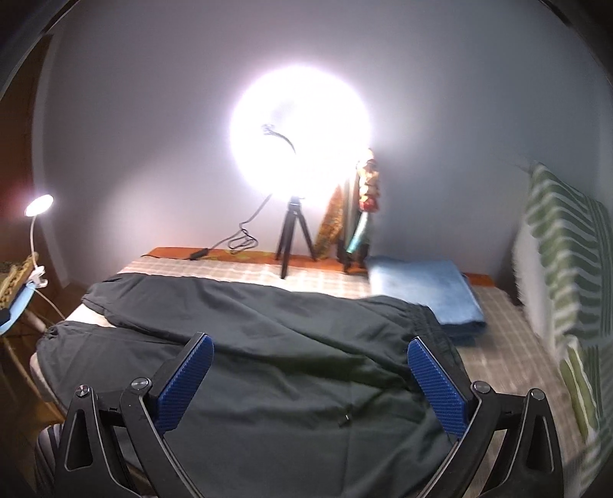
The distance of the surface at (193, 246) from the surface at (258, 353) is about 530 mm.
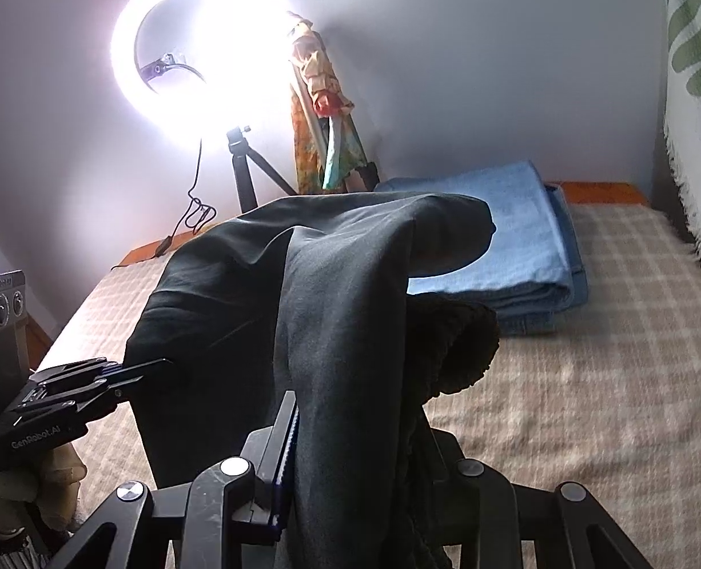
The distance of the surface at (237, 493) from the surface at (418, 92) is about 547 mm.
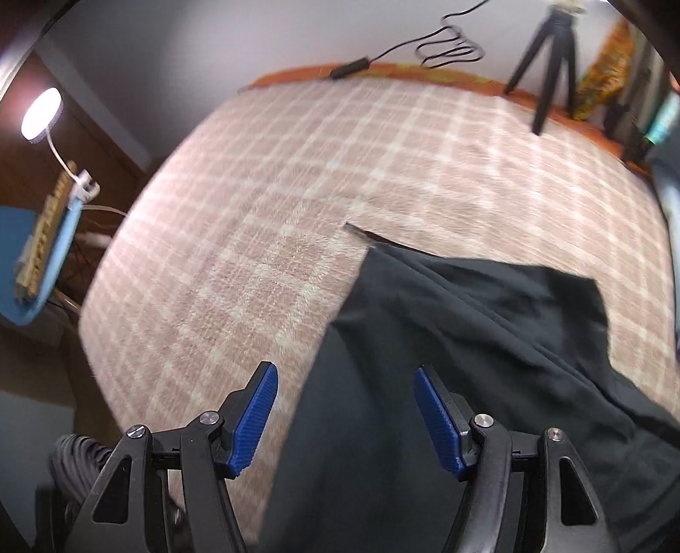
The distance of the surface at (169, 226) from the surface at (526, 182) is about 395 mm.
